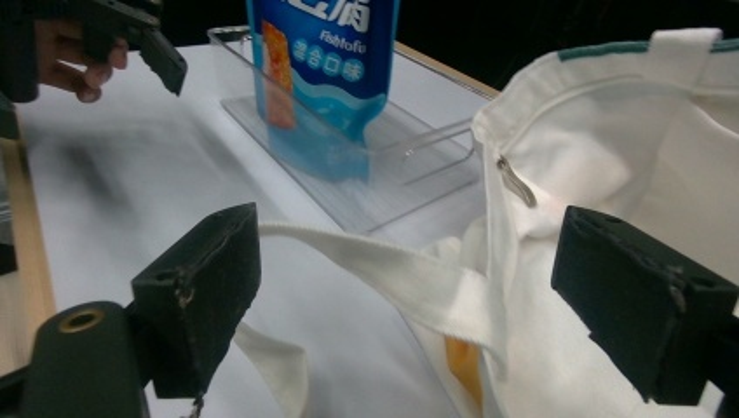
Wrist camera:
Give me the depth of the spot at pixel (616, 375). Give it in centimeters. 14.6 cm.
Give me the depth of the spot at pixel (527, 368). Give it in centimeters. 15.6 cm.
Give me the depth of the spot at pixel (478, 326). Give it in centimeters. 12.0 cm.
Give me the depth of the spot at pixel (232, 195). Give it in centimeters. 30.8 cm.
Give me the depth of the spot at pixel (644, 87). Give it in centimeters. 20.9 cm.
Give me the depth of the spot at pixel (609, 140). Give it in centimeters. 23.5 cm.
